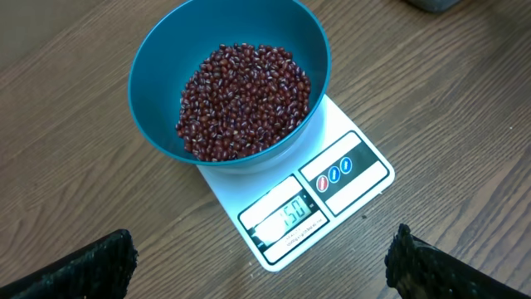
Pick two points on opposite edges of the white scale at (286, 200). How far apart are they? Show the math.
Real size ≈ 15.2 cm
Opposite edges: (233, 222), (363, 135)
Size in the image = sqrt((363 - 233)^2 + (222 - 135)^2) = 156 px
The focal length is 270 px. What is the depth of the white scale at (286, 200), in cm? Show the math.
Depth = focal length * real size / size in the image = 270 * 15.2 / 156 = 26.3 cm
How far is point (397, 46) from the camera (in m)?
0.313
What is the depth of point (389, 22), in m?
0.327
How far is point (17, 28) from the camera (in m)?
0.437
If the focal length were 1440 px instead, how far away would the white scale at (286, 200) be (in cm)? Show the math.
Depth = focal length * real size / size in the image = 1440 * 15.2 / 156 = 140.3 cm
